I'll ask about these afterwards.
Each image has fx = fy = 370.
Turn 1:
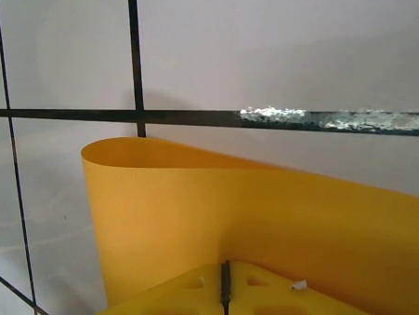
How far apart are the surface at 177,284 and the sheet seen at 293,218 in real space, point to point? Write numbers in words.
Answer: Three centimetres.
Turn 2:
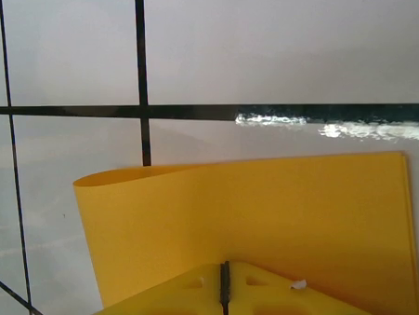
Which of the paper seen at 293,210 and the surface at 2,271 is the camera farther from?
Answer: The surface at 2,271.
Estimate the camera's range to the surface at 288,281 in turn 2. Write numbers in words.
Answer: Eight centimetres.
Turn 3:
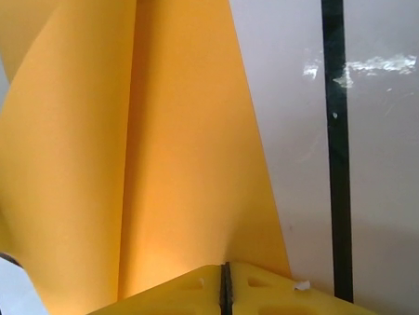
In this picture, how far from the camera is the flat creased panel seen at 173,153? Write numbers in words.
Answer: Nine centimetres.
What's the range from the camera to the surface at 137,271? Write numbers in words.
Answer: Twelve centimetres.
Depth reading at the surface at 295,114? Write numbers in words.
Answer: Seven centimetres.
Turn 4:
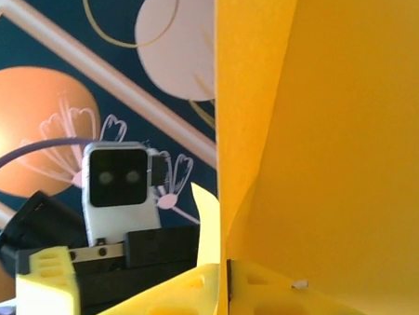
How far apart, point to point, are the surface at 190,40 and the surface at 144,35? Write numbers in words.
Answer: Nine centimetres.
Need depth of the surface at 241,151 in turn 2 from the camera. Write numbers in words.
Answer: Nine centimetres.
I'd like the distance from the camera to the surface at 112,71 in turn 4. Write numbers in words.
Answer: Seventy-four centimetres.
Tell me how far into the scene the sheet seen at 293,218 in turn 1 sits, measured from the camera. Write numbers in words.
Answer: Eight centimetres.
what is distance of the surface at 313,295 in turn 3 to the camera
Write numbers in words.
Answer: Seven centimetres.
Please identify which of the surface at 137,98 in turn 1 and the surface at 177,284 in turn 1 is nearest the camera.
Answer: The surface at 177,284 in turn 1.
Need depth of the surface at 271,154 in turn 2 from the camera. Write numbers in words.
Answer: Eight centimetres.
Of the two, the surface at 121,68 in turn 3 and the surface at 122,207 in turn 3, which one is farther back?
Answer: The surface at 122,207 in turn 3.
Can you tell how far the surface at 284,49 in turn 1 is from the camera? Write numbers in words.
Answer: Seven centimetres.
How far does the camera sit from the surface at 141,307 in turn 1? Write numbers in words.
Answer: Seven centimetres.
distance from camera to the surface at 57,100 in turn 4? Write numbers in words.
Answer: Seventy-three centimetres.
